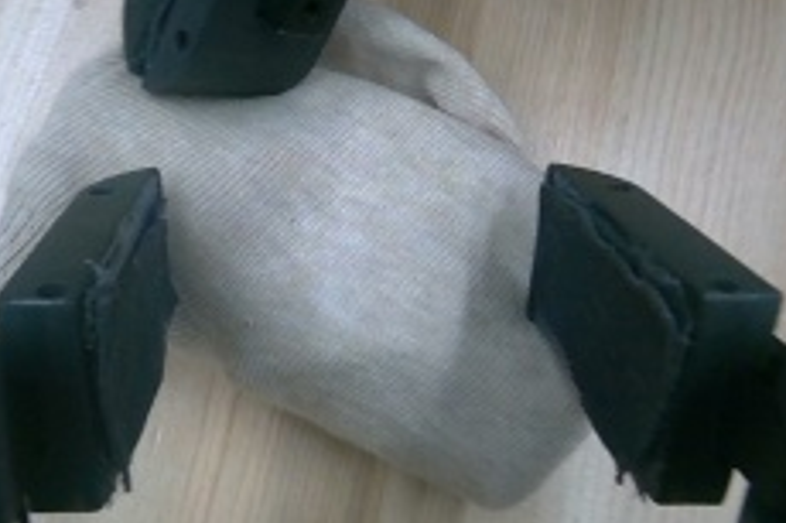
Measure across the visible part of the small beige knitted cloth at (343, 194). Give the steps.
Physical size ≈ 6.0 cm
Opposite edges: (258, 396), (415, 24)
Size in the image = √((415 - 258)² + (396 - 24)²) = 404 px
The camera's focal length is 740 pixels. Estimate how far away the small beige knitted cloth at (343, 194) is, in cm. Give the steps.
Distance from the camera = focal length · physical size / size in the image = 740 · 6.0 / 404 = 11.0 cm
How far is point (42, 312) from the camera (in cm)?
6.9
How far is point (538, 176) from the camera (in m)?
0.102
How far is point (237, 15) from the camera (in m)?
0.096
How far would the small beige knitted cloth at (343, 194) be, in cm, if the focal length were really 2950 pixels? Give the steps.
Distance from the camera = focal length · physical size / size in the image = 2950 · 6.0 / 404 = 43.8 cm
